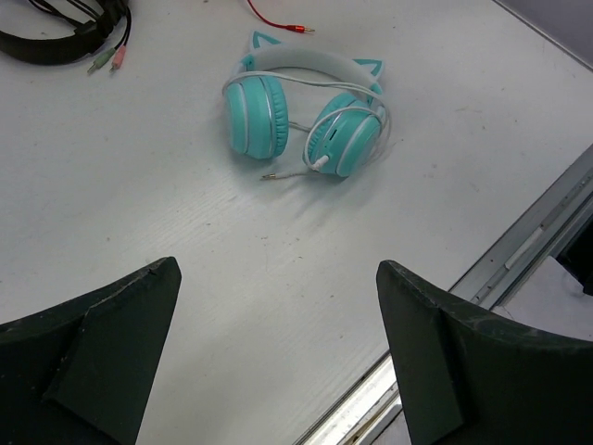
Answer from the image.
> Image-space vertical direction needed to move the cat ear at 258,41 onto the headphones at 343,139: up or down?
down
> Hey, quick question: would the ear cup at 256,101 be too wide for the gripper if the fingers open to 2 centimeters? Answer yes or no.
Yes.
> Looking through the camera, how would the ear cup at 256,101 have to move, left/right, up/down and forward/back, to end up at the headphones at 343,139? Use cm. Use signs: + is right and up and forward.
[8.0, -3.5, 0.0]
